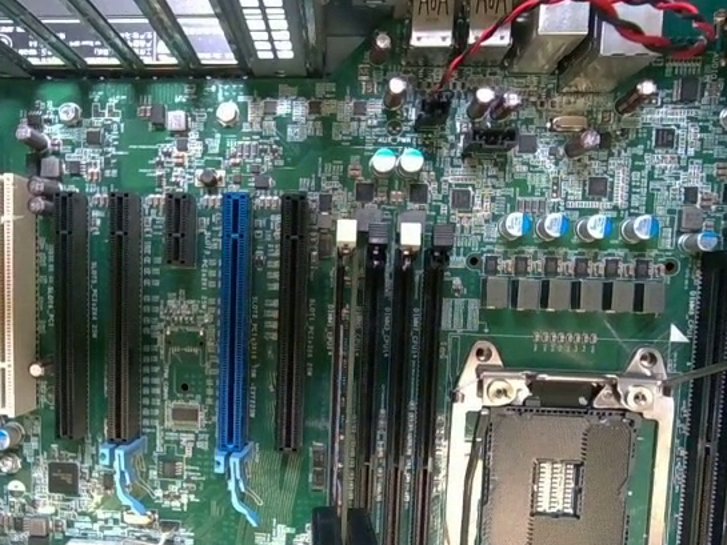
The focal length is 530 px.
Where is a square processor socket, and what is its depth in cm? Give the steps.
Location: (556, 465)
Edges: (484, 481), (626, 494)
Apparent size = √((626 − 484)² + (494 − 481)²) = 143 px
True size ≈ 5.0 cm
Depth = focal length × true size ÷ apparent size = 530 × 5.0 ÷ 143 = 18.5 cm
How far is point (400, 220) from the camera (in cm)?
18.1
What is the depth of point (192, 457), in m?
0.198
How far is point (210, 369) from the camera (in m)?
0.195
